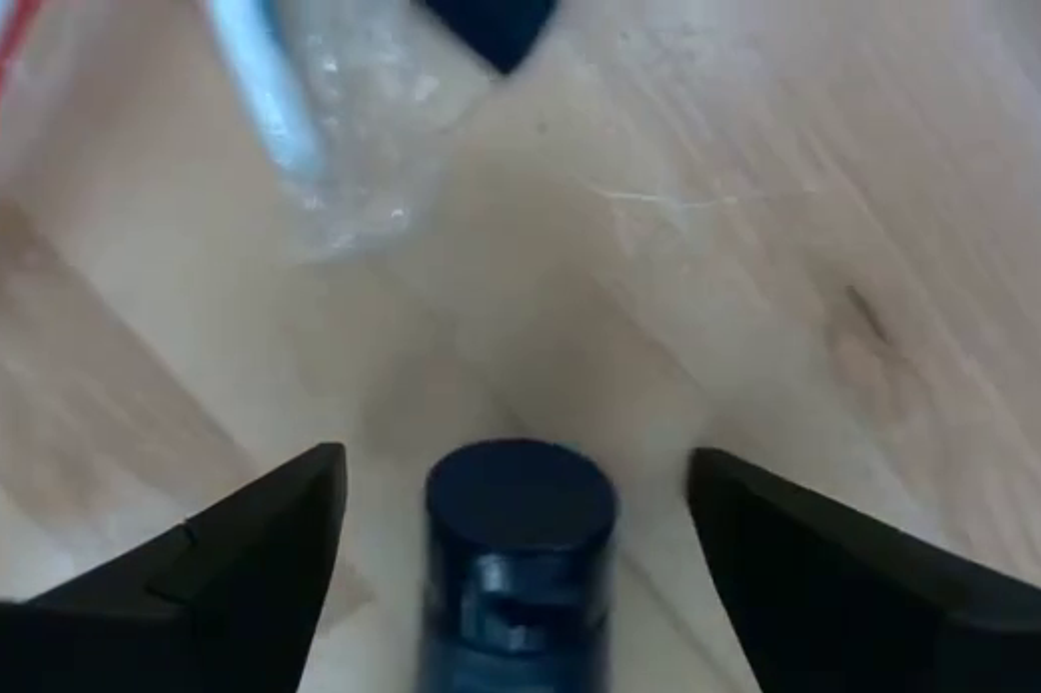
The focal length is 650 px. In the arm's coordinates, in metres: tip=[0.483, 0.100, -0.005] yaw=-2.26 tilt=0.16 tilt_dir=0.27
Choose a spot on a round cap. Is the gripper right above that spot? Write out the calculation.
Round cap: at (518, 508)
Spot straight below the gripper: (522, 472)
Offset right in the image ≈ 0.000 m
Offset up in the image ≈ 0.000 m
Image right, in the arm's axes = (cos(yaw), sin(yaw)) = (cos(-2.26), sin(-2.26)) = (-0.636, -0.772)
Image up, in the arm's axes = (-sin(yaw), cos(yaw)) = (0.772, -0.636)
Move = offset right × image right + offset up × image up = 0.000 × (-0.636, -0.772) + 0.000 × (0.772, -0.636) = (0.000, 0.000) m
Target = tip + move = (0.483, 0.100) + (0.000, 0.000) = (0.483, 0.100) m
Distance to move = √(0.000² + 0.000²) = 0.000 m
Lined up (within 0.02 m)? 0.000 < 0.02, so yes
